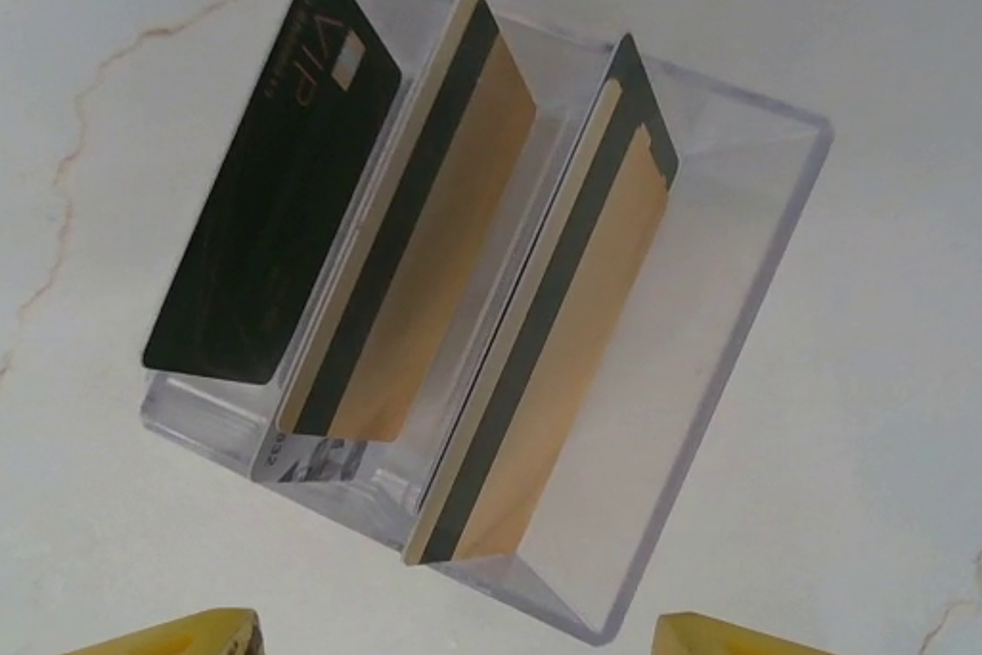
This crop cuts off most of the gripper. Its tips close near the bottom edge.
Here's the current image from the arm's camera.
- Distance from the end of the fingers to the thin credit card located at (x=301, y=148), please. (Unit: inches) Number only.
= 4.4
